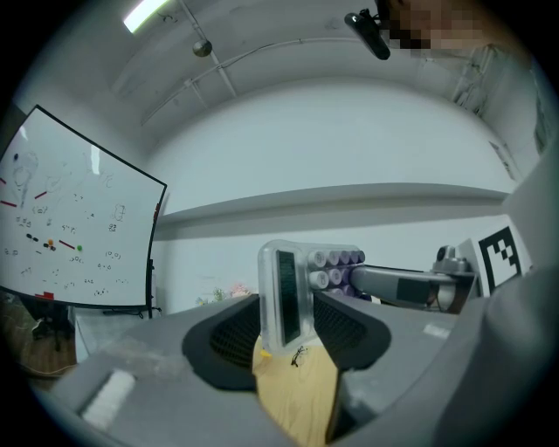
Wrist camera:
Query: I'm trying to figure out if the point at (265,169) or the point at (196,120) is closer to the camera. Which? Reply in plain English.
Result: The point at (265,169), it seems.
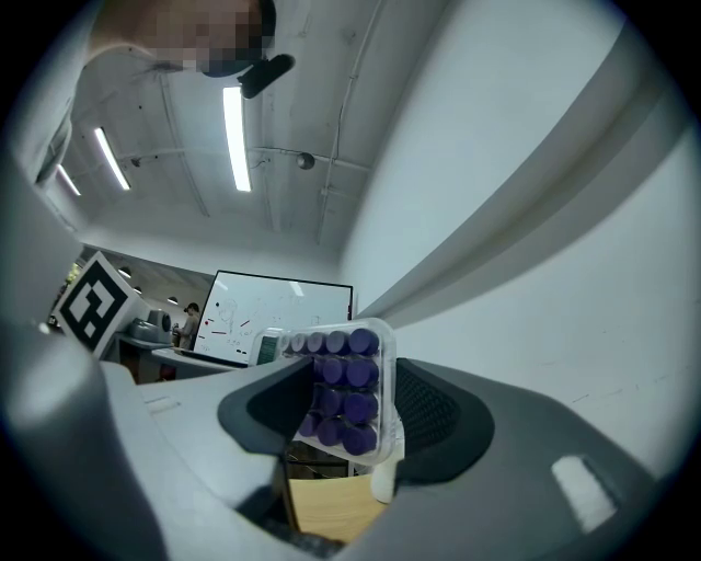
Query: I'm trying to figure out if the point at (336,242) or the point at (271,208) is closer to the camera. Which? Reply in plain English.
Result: The point at (271,208), it seems.
